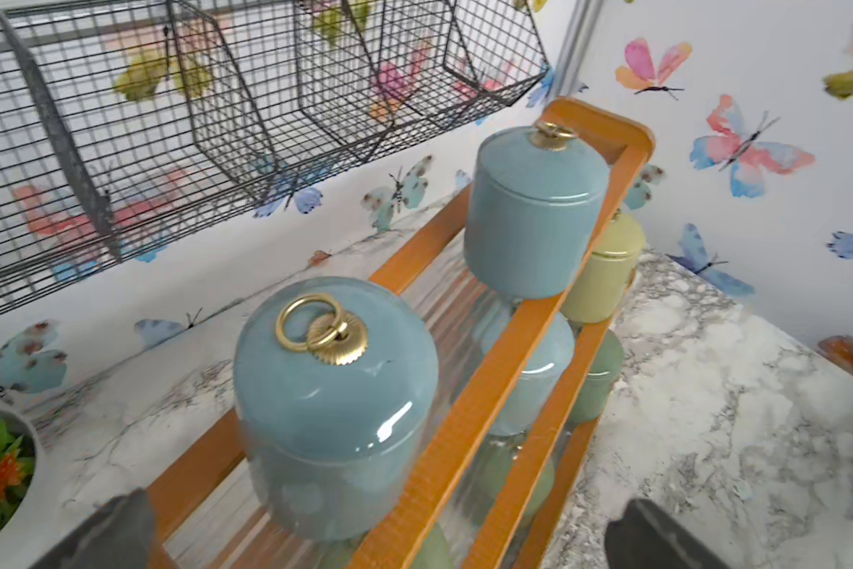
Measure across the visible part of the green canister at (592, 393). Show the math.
True size: about 9.3 cm
Edges: (579, 423), (618, 341)
Size in pixels = sqrt((618 - 579)^2 + (423 - 341)^2) = 91 px
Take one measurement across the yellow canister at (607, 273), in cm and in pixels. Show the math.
True size: about 10.3 cm
Edges: (581, 322), (636, 221)
Size in pixels = sqrt((636 - 581)^2 + (322 - 221)^2) = 115 px
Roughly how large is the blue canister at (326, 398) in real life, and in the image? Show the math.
True size: about 9.6 cm
Edges: (287, 527), (363, 281)
Size in pixels = sqrt((363 - 287)^2 + (527 - 281)^2) = 257 px
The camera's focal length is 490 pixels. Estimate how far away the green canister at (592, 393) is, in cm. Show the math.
Depth = focal length * true size / size in pixels = 490 * 9.3 / 91 = 50.1 cm
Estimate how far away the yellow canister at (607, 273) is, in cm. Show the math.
Depth = focal length * true size / size in pixels = 490 * 10.3 / 115 = 43.9 cm
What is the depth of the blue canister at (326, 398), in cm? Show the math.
Depth = focal length * true size / size in pixels = 490 * 9.6 / 257 = 18.3 cm
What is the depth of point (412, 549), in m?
0.203
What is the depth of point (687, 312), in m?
0.735
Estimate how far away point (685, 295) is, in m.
0.762
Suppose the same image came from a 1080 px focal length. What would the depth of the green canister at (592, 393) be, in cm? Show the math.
Depth = focal length * true size / size in pixels = 1080 * 9.3 / 91 = 110.4 cm
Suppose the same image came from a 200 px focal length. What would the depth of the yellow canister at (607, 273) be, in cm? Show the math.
Depth = focal length * true size / size in pixels = 200 * 10.3 / 115 = 17.9 cm
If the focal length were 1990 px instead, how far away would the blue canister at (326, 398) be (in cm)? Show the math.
Depth = focal length * true size / size in pixels = 1990 * 9.6 / 257 = 74.3 cm
